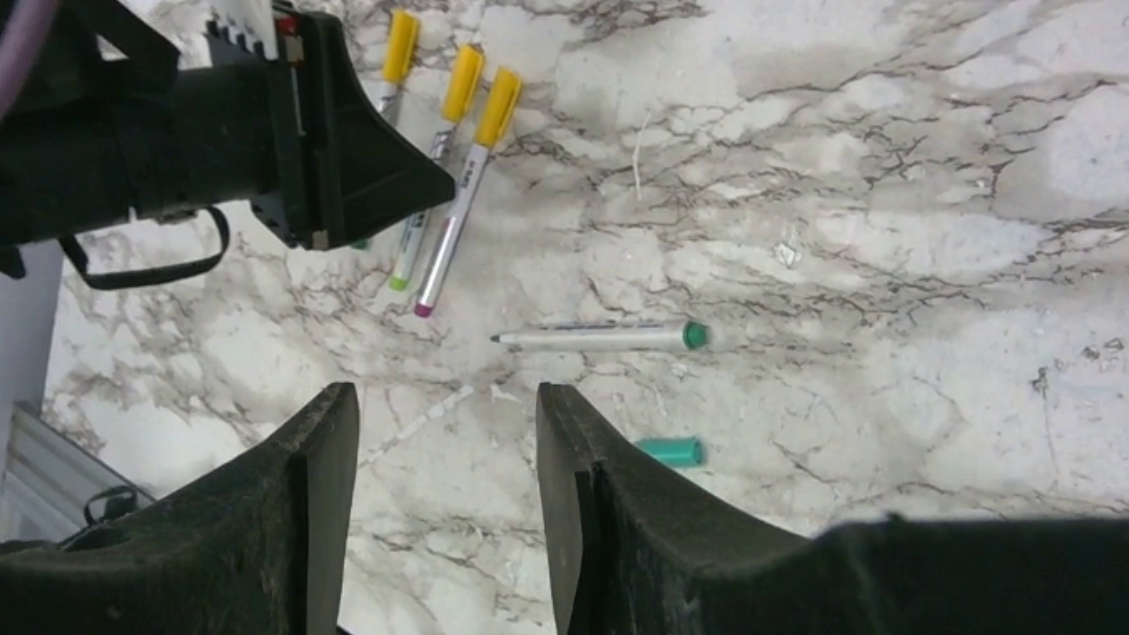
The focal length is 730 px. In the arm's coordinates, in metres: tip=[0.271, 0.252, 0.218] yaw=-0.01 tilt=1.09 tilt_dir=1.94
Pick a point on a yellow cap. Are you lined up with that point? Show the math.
Yellow cap: at (406, 25)
Spot straight below the gripper: (736, 380)
Error right in the image ≈ -0.173 m
Error up in the image ≈ 0.204 m
Image right, in the arm's axes = (cos(yaw), sin(yaw)) = (cos(-0.01), sin(-0.01)) = (1.000, -0.010)
Image up, in the arm's axes = (-sin(yaw), cos(yaw)) = (0.010, 1.000)
Move = error right · image right + error up · image up = -0.173 · (1.000, -0.010) + 0.204 · (0.010, 1.000) = (-0.171, 0.206) m
New position = tip + move = (0.271, 0.252) + (-0.171, 0.206) = (0.100, 0.458) m
Distance to move = √((-0.171)² + 0.206²) = 0.268 m
Lined up (within 0.02 m)? 0.268 ≥ 0.02, so no
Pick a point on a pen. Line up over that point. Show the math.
Pen: at (505, 92)
Spot straight below the gripper: (736, 380)
Error right in the image ≈ -0.108 m
Error up in the image ≈ 0.150 m
Image right, in the arm's axes = (cos(yaw), sin(yaw)) = (cos(-0.01), sin(-0.01)) = (1.000, -0.010)
Image up, in the arm's axes = (-sin(yaw), cos(yaw)) = (0.010, 1.000)
Move = error right · image right + error up · image up = -0.108 · (1.000, -0.010) + 0.150 · (0.010, 1.000) = (-0.106, 0.151) m
New position = tip + move = (0.271, 0.252) + (-0.106, 0.151) = (0.165, 0.403) m
Distance to move = √((-0.106)² + 0.151²) = 0.184 m
Already lined up (within 0.02 m)? 0.184 ≥ 0.02, so no
